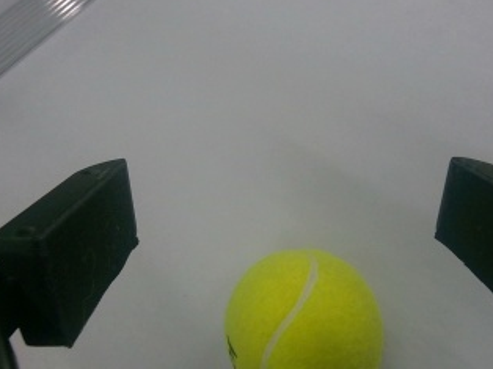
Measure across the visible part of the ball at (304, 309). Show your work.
True size ≈ 6.0 cm
Endpoints: (226, 309), (379, 309)
Size in pixels = 379 - 226 = 153 px
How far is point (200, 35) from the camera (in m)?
0.297
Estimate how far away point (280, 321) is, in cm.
12.1
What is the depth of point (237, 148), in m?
0.234
